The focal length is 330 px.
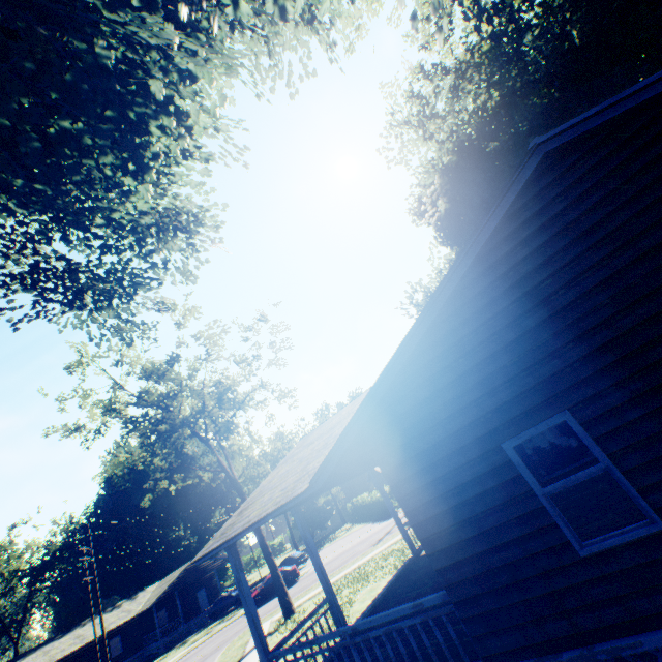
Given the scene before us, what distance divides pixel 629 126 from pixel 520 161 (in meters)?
1.45

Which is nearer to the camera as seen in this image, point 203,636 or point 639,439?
point 639,439

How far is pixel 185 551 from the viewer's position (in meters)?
53.6

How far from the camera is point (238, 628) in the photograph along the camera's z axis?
967 inches

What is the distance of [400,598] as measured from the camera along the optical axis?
9.54 m

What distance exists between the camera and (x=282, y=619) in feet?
64.9

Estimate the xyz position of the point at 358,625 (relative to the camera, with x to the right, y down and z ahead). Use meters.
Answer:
(0.50, 5.42, 6.10)

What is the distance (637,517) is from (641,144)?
695cm

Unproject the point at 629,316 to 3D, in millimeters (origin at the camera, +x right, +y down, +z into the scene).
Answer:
(3916, -197, 4344)

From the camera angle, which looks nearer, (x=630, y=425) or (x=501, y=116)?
(x=630, y=425)

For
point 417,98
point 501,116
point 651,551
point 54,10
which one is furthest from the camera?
point 501,116

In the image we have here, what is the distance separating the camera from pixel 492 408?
5.15m

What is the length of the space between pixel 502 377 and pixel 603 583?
2798 mm

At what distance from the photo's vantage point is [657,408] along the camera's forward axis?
4.11 metres

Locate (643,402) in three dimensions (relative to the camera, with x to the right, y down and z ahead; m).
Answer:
(3.95, 0.91, 4.18)

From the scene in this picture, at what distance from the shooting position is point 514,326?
5094mm

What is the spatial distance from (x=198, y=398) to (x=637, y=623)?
2070 centimetres

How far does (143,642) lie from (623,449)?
176ft

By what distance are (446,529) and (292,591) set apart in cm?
2864

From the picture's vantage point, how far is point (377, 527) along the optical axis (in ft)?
115

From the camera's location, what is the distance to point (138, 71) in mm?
12266

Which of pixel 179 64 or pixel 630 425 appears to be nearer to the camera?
pixel 630 425

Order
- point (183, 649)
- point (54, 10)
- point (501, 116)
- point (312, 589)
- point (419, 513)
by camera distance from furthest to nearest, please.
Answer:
point (183, 649), point (312, 589), point (501, 116), point (54, 10), point (419, 513)
